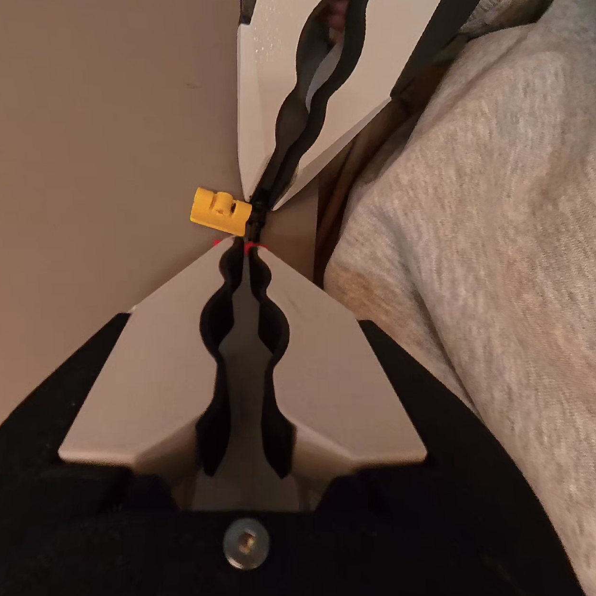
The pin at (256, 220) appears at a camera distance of 16.3cm.
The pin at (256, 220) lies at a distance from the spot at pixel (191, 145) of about 4.6cm.
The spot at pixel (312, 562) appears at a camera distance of 5.1cm.
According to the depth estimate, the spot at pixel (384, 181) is 14.2cm from the camera.
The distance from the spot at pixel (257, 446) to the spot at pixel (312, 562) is 10.3cm.
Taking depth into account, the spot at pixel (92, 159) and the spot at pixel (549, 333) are 18.1cm apart.
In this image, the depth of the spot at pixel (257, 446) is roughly 15.0cm.
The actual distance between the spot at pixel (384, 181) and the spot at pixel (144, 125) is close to 10.4cm.
